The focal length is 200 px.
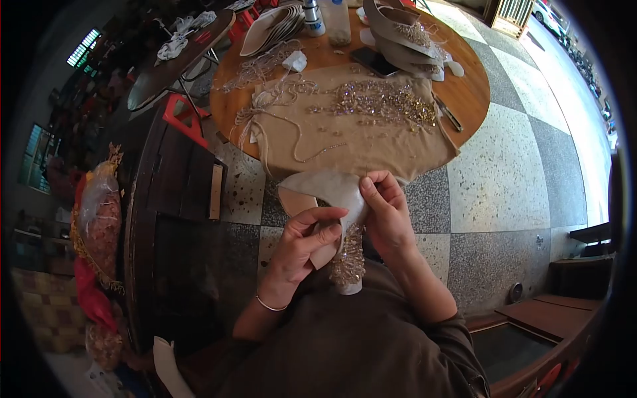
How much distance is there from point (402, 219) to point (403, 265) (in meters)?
0.065

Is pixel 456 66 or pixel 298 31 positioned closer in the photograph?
pixel 456 66

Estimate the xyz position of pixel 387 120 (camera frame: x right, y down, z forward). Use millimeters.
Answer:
(156, -168, 385)

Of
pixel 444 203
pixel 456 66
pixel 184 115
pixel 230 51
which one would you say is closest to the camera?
pixel 456 66

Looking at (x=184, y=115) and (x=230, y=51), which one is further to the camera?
(x=184, y=115)

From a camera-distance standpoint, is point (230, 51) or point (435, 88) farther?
point (230, 51)

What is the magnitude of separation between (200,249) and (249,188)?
1.612 ft

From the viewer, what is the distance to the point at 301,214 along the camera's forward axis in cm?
26.3

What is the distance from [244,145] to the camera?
45.4 cm

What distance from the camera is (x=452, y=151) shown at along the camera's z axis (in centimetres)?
33.9

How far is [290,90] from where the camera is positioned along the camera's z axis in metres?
0.454

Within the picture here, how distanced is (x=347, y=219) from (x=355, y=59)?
0.443 metres

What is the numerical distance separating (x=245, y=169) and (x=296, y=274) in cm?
111.4

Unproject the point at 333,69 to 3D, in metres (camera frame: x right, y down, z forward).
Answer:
(0.052, -0.337, 0.445)

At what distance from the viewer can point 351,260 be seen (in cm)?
26.5

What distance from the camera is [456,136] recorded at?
35.0 cm

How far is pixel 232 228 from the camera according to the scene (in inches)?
46.91

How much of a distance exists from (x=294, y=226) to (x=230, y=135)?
344 mm

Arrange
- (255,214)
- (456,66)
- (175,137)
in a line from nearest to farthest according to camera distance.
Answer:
1. (456,66)
2. (175,137)
3. (255,214)

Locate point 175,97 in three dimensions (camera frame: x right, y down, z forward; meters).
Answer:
(-0.948, -0.706, 1.031)

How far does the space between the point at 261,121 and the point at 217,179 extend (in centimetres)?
72.9

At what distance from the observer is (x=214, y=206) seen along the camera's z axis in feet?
3.363

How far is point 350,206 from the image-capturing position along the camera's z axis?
25.9 cm
